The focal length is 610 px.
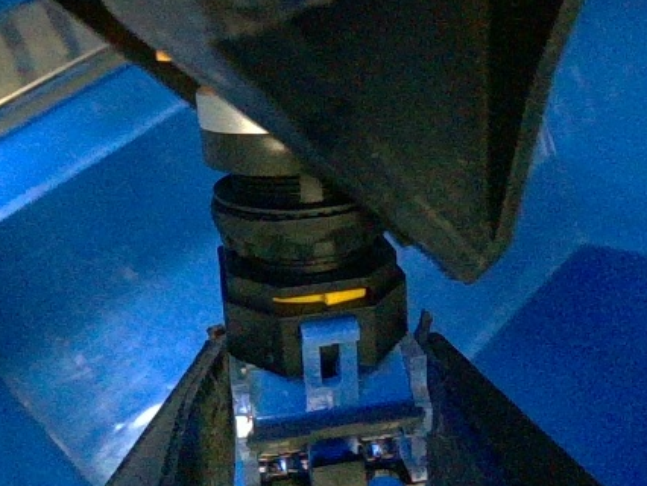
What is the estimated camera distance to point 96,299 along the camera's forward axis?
1.067 feet

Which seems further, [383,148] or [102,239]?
[102,239]

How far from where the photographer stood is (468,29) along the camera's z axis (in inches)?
2.86

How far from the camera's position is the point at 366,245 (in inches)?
3.54

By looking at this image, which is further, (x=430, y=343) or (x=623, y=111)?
(x=623, y=111)

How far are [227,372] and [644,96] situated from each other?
1.314 feet

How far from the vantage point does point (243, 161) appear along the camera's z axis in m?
0.08

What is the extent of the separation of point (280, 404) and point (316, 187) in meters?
0.03

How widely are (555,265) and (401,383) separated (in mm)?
447

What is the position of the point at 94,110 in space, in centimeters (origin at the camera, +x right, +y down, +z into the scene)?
(-6.3, -3.6, 16.0)

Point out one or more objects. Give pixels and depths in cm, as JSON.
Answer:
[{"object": "switch", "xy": [315, 257], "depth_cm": 8.6}]

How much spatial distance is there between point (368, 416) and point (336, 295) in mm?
19

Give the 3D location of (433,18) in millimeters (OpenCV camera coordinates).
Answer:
(13, -26, 69)

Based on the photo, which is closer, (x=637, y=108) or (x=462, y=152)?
(x=462, y=152)

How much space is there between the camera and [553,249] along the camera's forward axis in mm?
502

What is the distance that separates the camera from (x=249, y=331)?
3.51 inches

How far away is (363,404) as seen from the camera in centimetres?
9.1

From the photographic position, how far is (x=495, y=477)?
7.4 cm
